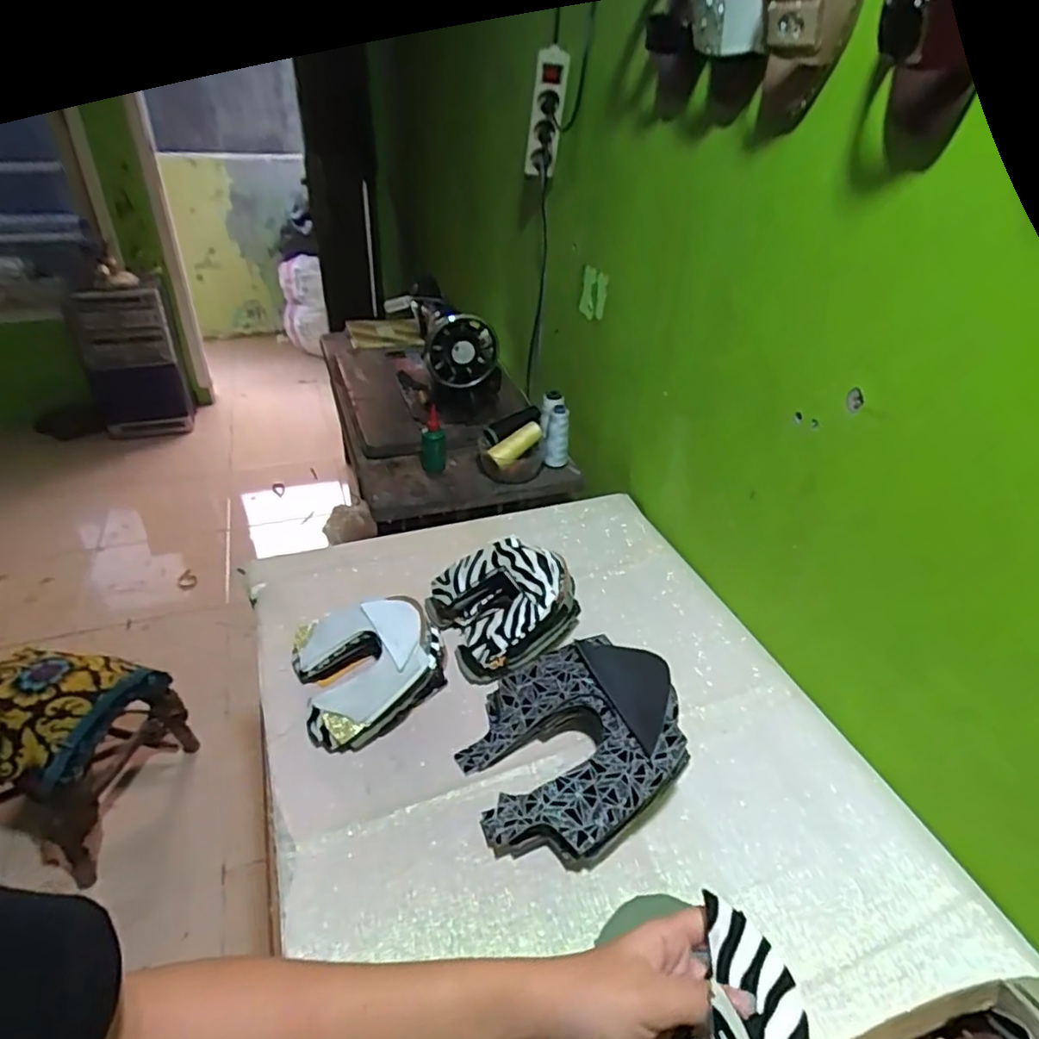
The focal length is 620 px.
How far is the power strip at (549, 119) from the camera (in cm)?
101.2
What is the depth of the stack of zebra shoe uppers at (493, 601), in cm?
78.7
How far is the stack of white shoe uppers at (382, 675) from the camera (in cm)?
71.1
